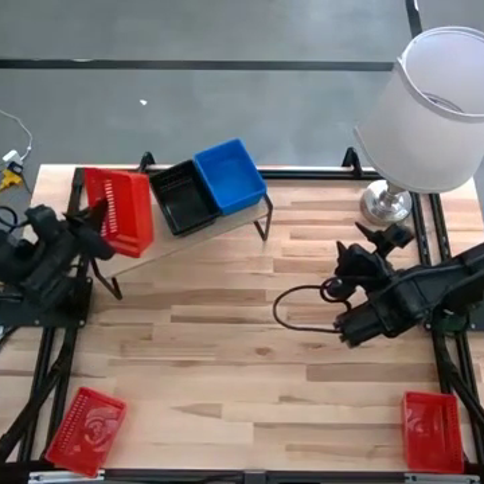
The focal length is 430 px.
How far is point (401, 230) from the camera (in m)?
0.711
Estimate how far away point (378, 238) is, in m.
0.744
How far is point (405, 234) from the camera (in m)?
0.716
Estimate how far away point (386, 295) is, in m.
0.637
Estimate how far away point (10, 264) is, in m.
0.667
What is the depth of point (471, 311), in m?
0.904
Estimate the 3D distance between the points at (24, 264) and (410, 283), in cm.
59.7
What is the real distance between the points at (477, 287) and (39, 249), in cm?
81.6
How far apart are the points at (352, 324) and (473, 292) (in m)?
0.342
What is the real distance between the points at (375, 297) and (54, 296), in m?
0.658
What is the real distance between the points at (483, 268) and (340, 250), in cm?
25.2
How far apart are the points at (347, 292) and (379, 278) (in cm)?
8.8
